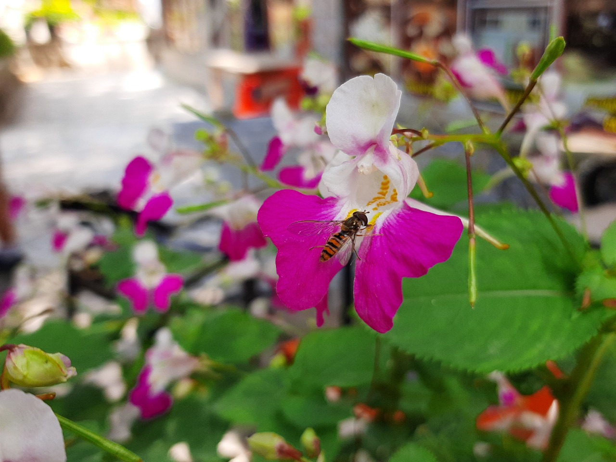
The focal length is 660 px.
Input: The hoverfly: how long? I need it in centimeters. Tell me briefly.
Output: close to 1.3 cm
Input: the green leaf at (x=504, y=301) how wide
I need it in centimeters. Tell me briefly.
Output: Roughly 2.8 cm.
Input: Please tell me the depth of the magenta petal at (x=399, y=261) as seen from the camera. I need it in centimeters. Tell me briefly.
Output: About 9.7 cm from the camera.
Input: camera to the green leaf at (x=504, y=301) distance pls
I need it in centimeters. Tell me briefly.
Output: It's about 11.5 cm away.
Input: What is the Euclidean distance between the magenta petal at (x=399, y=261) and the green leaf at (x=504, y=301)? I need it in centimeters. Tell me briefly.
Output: The distance is about 2.9 cm.
